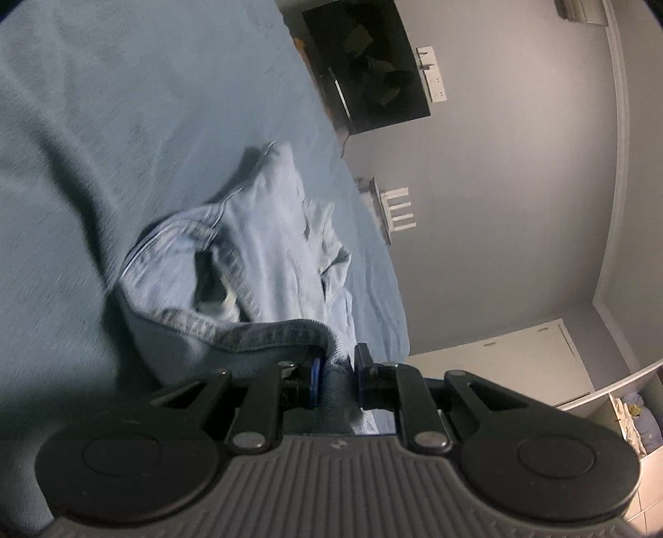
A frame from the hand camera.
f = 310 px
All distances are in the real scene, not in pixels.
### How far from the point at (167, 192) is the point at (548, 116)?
approx 2.25 meters

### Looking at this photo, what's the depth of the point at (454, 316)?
That's 2.60 meters.

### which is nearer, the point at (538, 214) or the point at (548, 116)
Pretty sure it's the point at (548, 116).

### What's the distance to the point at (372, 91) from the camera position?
It's about 1.43 meters away.

